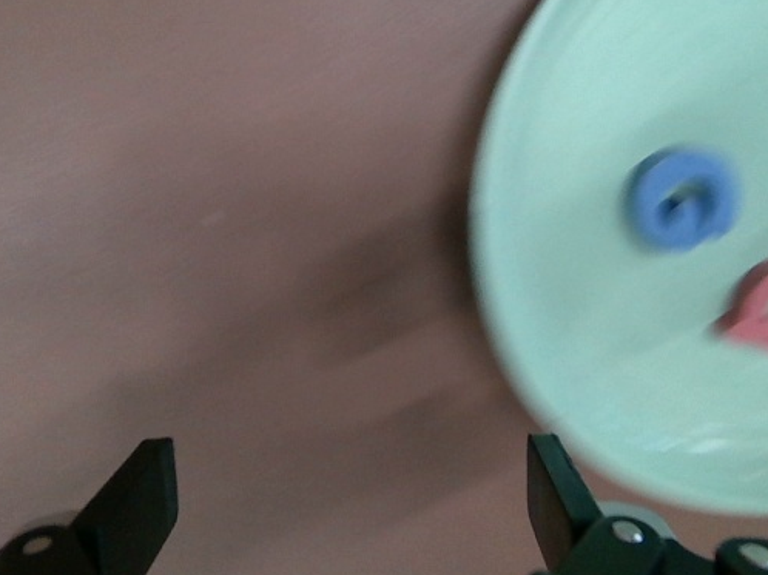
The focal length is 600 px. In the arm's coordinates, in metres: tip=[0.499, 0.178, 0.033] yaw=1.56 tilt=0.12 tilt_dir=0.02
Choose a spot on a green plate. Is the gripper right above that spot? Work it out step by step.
Green plate: at (714, 25)
Where the gripper would land: (356, 380)
Offset right in the picture: about 0.109 m
Offset up in the picture: about 0.112 m
Picture right, in the arm's axes = (cos(yaw), sin(yaw)) = (cos(1.56), sin(1.56)) = (0.011, 1.000)
Picture up, in the arm's axes = (-sin(yaw), cos(yaw)) = (-1.000, 0.011)
Move = offset right * picture right + offset up * picture up = 0.109 * (0.011, 1.000) + 0.112 * (-1.000, 0.011) = (-0.111, 0.110) m
New position = tip + move = (0.499, 0.178) + (-0.111, 0.110) = (0.388, 0.288) m
Length of the move = sqrt((-0.111)^2 + 0.110^2) = 0.156 m
Lined up (within 0.02 m)? 0.156 >= 0.02, so no
